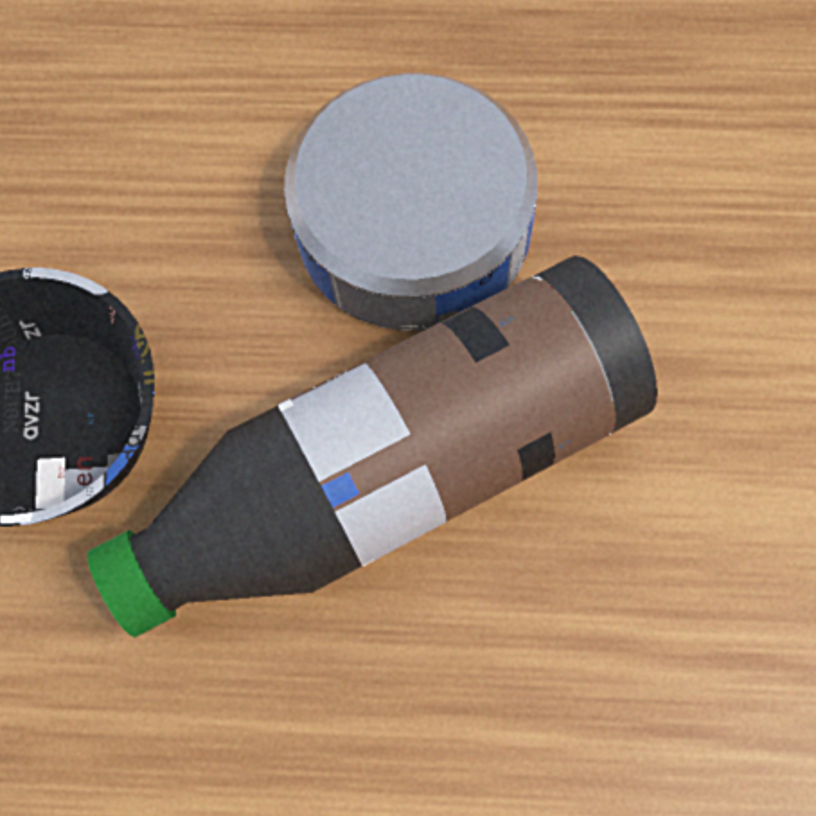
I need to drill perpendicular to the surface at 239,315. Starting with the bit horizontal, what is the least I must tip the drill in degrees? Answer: 90 deg.
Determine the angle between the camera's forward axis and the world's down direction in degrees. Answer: 20 deg.
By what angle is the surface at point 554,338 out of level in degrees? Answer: 4 deg.
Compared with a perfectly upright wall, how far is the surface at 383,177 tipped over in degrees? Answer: 90 deg.
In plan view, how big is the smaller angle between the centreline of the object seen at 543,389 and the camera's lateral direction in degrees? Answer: 28 deg.
